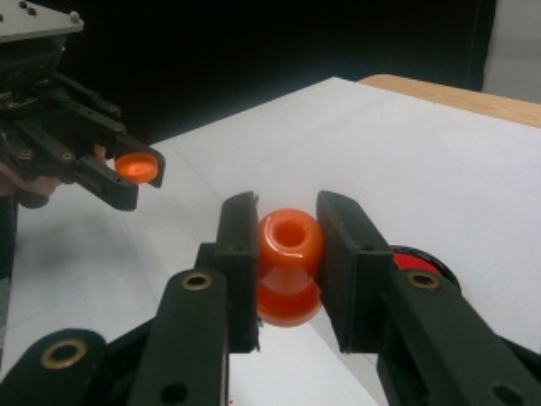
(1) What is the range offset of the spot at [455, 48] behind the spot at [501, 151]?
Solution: 83.7 cm
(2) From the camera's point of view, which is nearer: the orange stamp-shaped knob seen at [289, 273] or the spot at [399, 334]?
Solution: The spot at [399, 334]
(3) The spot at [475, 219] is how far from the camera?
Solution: 27.9 cm
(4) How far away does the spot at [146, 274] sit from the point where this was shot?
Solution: 28.8 cm
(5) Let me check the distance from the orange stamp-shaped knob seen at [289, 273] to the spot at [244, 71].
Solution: 69.8 cm
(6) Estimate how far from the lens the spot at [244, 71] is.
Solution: 72.9 cm
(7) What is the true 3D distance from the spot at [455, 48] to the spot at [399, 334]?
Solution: 135.2 cm
